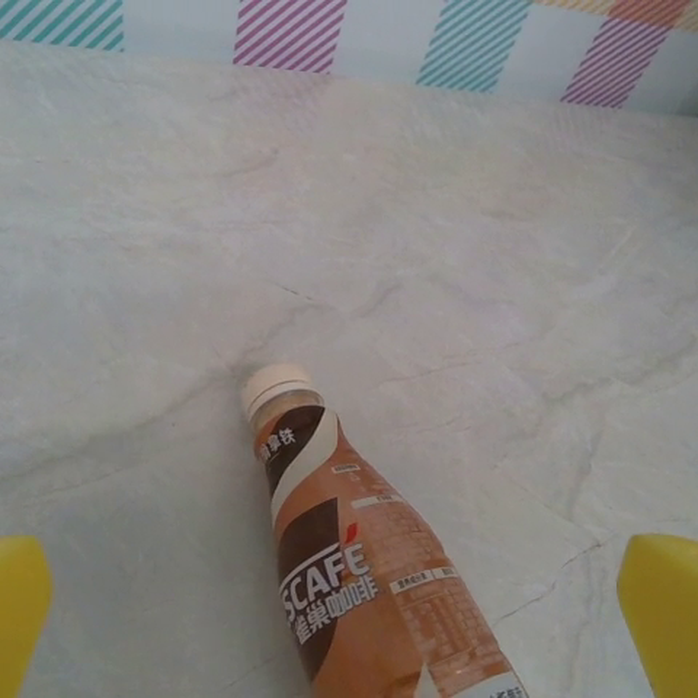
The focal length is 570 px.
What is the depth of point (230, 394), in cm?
26.8
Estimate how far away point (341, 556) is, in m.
0.179
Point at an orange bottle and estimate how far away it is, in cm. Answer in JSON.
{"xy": [384, 617], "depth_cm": 16.6}
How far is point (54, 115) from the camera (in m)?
0.365
